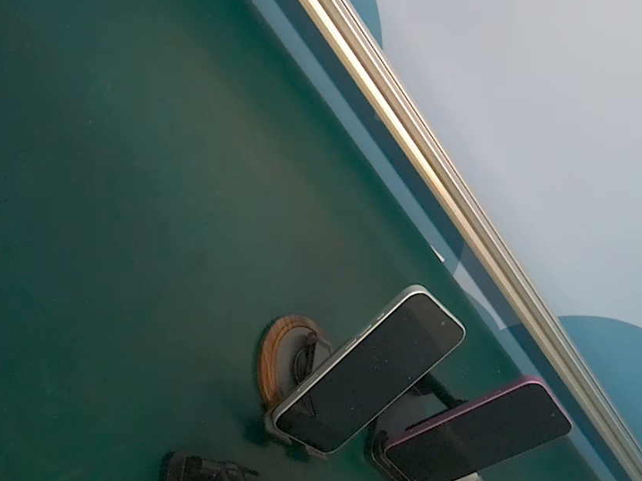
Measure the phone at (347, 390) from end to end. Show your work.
Physical size ≈ 14.5 cm
Opposite edges: (290, 440), (443, 307)
Apparent size = √((443 − 290)² + (440 − 307)²) = 203 px
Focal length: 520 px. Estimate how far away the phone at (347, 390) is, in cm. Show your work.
Distance from the camera = focal length × physical size / apparent size = 520 × 14.5 / 203 = 37.1 cm
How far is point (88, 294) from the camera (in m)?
0.318
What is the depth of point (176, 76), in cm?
42.4
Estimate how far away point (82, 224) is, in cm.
32.9
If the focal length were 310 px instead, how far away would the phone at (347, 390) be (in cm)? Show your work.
Distance from the camera = focal length × physical size / apparent size = 310 × 14.5 / 203 = 22.1 cm
